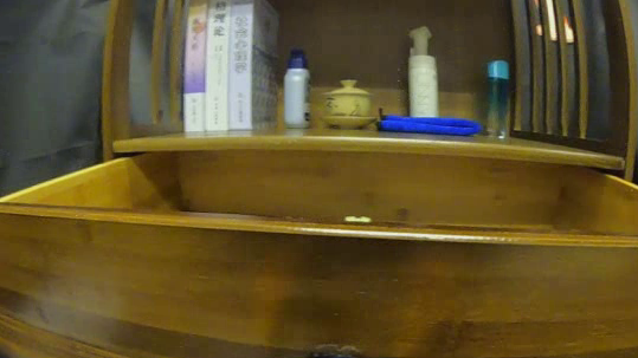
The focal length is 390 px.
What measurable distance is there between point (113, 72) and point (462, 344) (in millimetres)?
405

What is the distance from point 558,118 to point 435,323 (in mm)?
462

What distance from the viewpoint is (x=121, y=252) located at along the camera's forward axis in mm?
136

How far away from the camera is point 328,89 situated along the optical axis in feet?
2.164

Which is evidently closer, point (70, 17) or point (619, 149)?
point (619, 149)

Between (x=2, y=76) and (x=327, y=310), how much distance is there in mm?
1010

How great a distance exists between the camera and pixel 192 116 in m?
0.524

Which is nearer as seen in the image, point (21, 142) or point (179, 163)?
point (179, 163)

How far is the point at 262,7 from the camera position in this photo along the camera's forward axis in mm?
537

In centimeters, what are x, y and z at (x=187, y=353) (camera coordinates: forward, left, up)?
(14.1, 5.6, -8.3)

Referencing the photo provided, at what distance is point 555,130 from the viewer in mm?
463

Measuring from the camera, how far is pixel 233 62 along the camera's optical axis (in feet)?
1.671

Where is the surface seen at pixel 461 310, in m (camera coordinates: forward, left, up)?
(0.118, -0.049, -0.050)

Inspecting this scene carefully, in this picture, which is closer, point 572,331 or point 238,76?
point 572,331

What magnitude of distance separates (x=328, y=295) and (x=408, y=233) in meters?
0.037

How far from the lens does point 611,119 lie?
0.309 metres

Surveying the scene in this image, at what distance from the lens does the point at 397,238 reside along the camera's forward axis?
11.7 cm

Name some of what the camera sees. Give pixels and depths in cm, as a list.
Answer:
- white pump bottle (421, 75): 55.4 cm
- teal bottle (497, 97): 53.6 cm
- wooden drawer (362, 297): 12.3 cm
- yellowish lidded pot (348, 104): 54.1 cm
- small white bottle (295, 90): 54.6 cm
